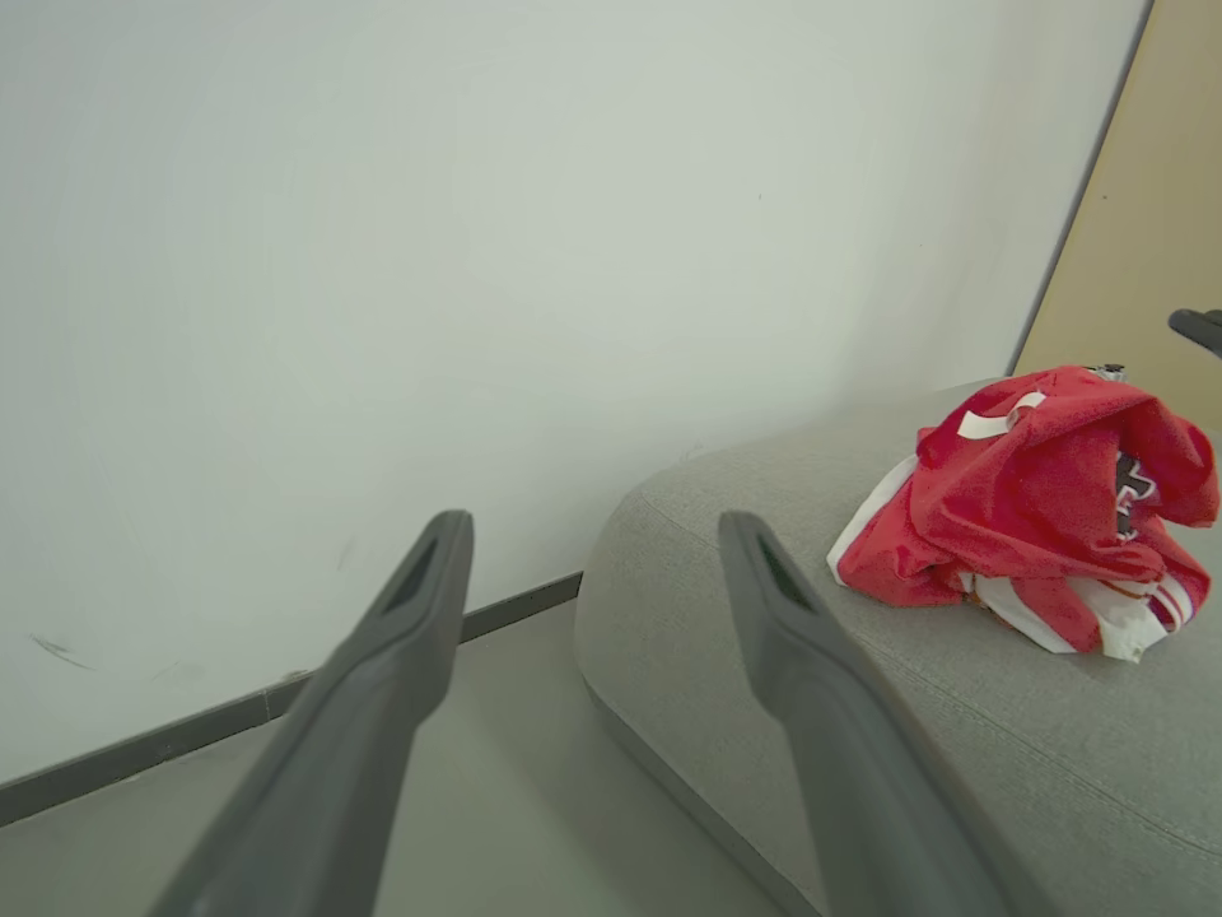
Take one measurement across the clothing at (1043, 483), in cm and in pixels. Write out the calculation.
Real size ~ 18.2 cm
Opposite edges: (1004, 619), (1078, 366)
Apparent size = sqrt((1078 - 1004)**2 + (619 - 366)**2) = 264 px
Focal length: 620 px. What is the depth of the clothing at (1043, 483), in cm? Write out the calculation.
Depth = focal length * real size / apparent size = 620 * 18.2 / 264 = 42.7 cm
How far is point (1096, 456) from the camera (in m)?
0.379
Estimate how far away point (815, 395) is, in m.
1.251
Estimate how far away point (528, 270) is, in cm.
71.3
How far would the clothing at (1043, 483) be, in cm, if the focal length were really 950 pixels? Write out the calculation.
Depth = focal length * real size / apparent size = 950 * 18.2 / 264 = 65.5 cm
